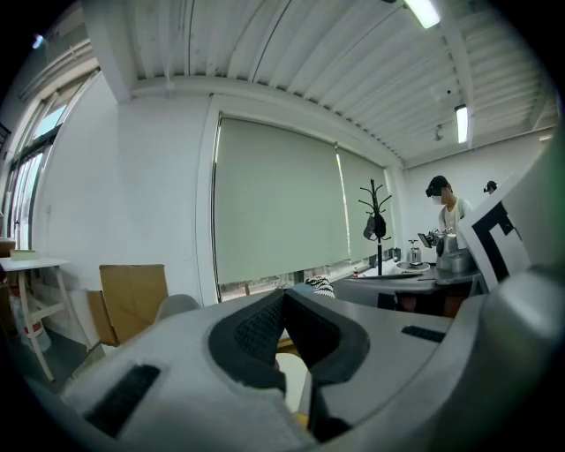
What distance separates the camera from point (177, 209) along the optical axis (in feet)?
2.703

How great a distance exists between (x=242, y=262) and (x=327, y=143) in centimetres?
195.2

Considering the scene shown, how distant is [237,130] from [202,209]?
97.3cm

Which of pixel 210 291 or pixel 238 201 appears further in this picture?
pixel 238 201

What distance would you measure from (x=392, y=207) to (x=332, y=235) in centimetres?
196.8

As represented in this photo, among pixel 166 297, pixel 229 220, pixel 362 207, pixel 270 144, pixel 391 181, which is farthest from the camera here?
pixel 391 181

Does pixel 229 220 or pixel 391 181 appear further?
pixel 391 181

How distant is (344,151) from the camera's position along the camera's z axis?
6.137ft

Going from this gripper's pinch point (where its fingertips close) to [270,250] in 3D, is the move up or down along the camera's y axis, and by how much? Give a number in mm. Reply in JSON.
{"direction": "down", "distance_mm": 187}

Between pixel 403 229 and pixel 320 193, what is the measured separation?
226.0 cm

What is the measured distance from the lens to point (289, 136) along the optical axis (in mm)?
1465

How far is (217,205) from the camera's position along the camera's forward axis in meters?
1.116

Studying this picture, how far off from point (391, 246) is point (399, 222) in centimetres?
53.4

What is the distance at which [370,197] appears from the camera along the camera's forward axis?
203.6 centimetres

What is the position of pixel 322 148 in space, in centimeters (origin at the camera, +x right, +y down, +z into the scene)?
(56.1, -107.5, 167.1)

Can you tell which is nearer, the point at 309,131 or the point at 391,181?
the point at 309,131

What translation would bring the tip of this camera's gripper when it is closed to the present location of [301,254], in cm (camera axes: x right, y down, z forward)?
(19.8, 26.1, 130.6)

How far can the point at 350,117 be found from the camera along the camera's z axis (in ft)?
5.128

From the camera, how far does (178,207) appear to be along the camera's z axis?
82.8 centimetres

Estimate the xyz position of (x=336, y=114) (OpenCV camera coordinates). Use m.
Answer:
(0.789, -1.619, 1.525)

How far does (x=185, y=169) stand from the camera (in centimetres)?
85.9

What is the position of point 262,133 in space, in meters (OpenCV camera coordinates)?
(-0.223, -1.042, 1.327)

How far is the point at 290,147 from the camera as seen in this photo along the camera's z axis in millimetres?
1460

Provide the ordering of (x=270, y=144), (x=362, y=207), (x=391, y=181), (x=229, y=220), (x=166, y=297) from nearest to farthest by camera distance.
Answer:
(x=166, y=297) → (x=229, y=220) → (x=270, y=144) → (x=362, y=207) → (x=391, y=181)

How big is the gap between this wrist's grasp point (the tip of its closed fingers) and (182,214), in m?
1.041

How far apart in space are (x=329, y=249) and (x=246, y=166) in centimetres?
133.0

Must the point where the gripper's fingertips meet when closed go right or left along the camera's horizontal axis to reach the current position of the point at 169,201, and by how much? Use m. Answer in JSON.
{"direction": "left", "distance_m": 0.835}
